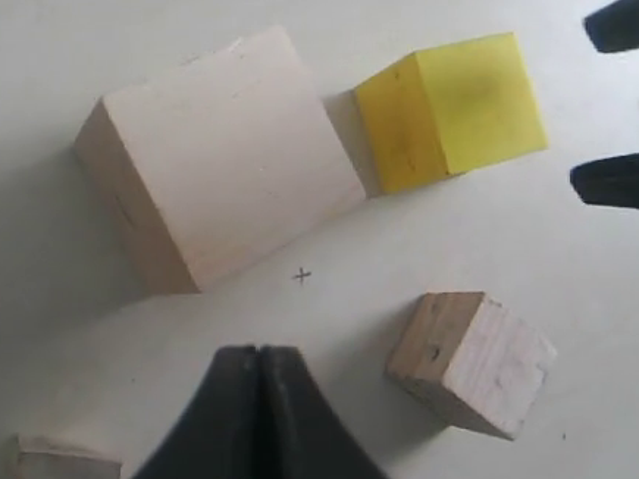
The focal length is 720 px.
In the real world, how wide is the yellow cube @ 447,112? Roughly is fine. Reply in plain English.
Edge to edge, the yellow cube @ 447,112 spans 8 cm.

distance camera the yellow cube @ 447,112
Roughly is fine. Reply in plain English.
The camera is separated from the yellow cube @ 447,112 by 33 cm.

